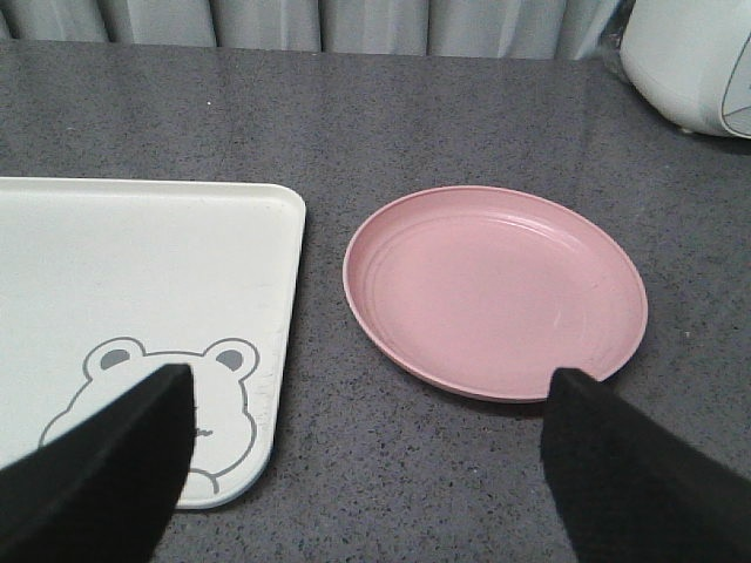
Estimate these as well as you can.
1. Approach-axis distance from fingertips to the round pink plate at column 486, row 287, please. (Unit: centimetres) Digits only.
27.7
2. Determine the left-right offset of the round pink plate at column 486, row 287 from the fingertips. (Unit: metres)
right 0.082
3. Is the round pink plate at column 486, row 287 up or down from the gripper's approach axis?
down
